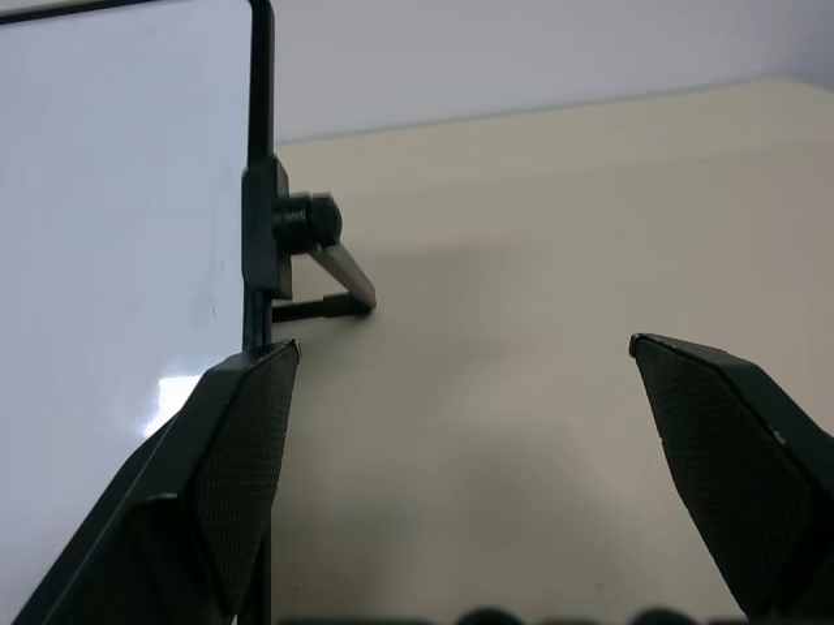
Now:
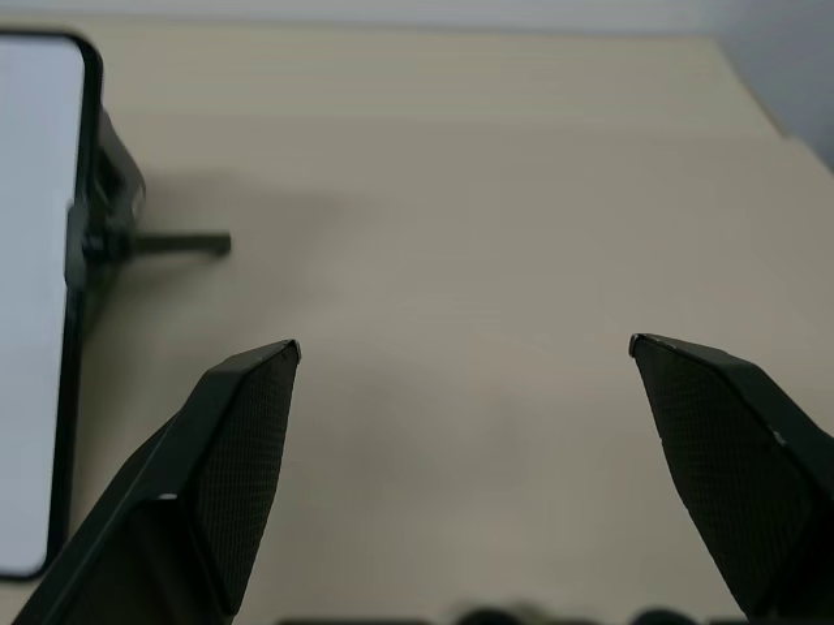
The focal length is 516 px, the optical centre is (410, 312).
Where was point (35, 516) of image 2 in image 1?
out of view
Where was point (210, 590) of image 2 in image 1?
on the gripper
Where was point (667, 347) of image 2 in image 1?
on the gripper
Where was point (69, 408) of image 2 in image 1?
hidden
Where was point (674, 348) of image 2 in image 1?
on the gripper
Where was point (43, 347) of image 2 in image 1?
hidden
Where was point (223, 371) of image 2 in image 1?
on the gripper
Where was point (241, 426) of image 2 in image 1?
on the gripper
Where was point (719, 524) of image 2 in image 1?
on the gripper
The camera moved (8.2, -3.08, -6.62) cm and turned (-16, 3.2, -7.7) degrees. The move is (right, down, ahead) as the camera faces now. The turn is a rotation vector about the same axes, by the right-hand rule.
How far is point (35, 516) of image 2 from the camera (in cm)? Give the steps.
Match in image 1: out of view, so can't triangulate
Depth by eye: about 18.0 cm
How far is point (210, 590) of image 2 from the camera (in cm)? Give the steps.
Match in image 1: it moves with the camera, so can't triangulate
Depth by eye: about 6.5 cm
